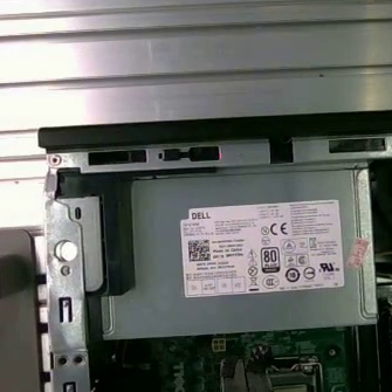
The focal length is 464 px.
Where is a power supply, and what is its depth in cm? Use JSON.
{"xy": [240, 249], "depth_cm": 22.3}
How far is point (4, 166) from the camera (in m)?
0.38
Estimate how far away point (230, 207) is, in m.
0.22
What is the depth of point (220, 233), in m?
0.22
